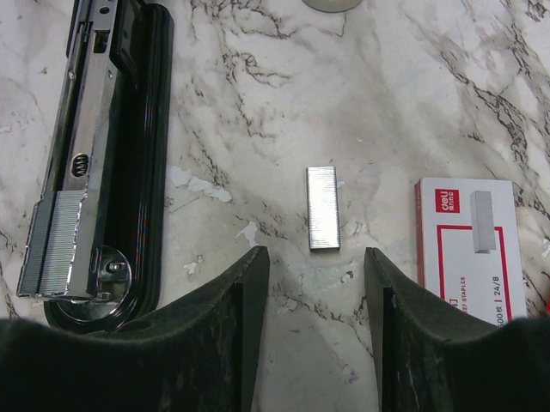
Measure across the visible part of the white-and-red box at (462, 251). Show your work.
True span ≈ 4.0 cm
Edges: (418, 253), (519, 250)
Span in pixels = √((519 - 418)² + (253 - 250)²) = 101 px
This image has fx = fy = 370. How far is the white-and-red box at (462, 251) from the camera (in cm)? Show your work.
Depth = focal length × true span / span in pixels = 370 × 4.0 / 101 = 14.7 cm
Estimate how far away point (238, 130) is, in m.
0.171
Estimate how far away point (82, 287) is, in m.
0.121
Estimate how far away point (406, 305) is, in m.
0.085
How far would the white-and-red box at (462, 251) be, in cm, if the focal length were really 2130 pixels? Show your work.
Depth = focal length × true span / span in pixels = 2130 × 4.0 / 101 = 84.4 cm
